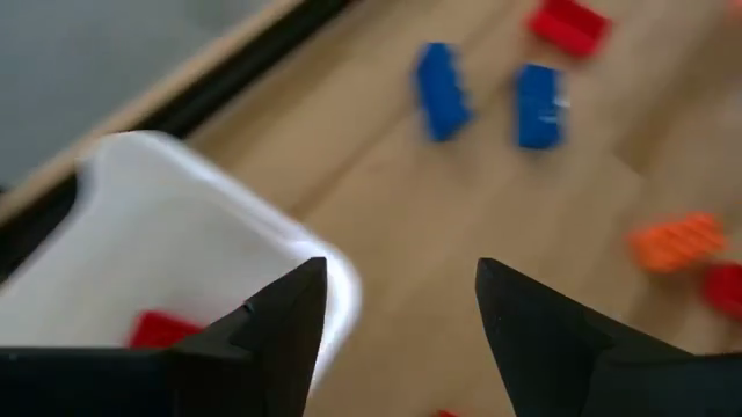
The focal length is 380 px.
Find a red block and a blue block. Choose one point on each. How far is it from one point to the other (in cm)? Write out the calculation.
Red block: at (562, 22), depth ≈ 31.4 cm
Blue block: at (442, 94), depth ≈ 26.2 cm
Gap across the image ≈ 13.7 cm
Depth gap = 31.4 - 26.2 = 5.2 cm
Distance = √(gap across the image² + depth gap²) = √(13.7² + 5.2²) = 14.7 cm
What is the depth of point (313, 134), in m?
0.273
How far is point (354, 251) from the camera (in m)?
0.257
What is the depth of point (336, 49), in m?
0.292
